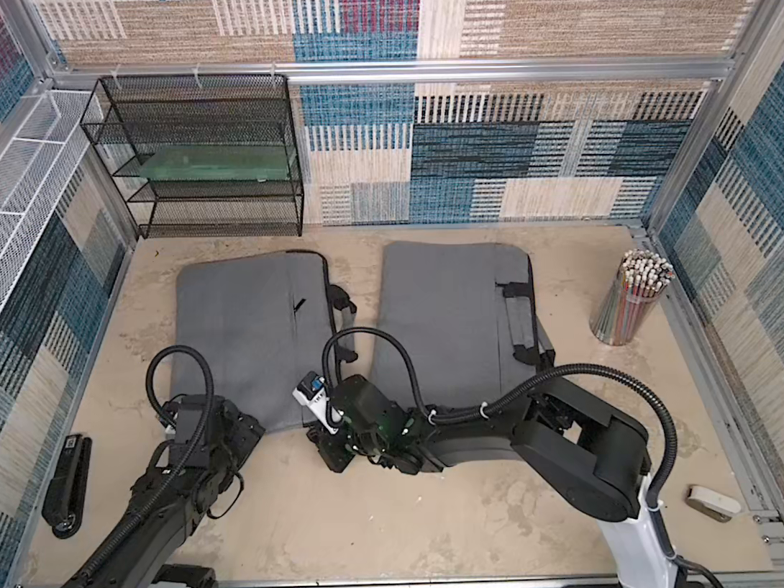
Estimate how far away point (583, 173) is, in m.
1.172
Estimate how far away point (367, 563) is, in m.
0.803
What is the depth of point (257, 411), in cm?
93.4
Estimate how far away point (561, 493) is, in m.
0.544
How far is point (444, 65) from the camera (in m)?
0.990
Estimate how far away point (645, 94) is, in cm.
103.3
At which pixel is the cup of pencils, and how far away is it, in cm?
(641, 276), 90.0 cm
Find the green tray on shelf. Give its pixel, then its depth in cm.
(219, 164), 95.1 cm
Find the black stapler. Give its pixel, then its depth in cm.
(75, 462), 87.6 cm
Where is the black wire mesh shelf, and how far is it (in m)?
(193, 155), 0.996 m
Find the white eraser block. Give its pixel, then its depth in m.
(718, 506), 0.817 m
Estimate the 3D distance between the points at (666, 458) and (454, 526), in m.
0.424
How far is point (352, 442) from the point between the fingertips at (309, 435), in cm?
14.3
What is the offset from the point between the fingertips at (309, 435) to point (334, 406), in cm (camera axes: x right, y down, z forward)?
5.5, -8.9, -17.8
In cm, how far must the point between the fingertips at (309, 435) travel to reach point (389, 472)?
22.9
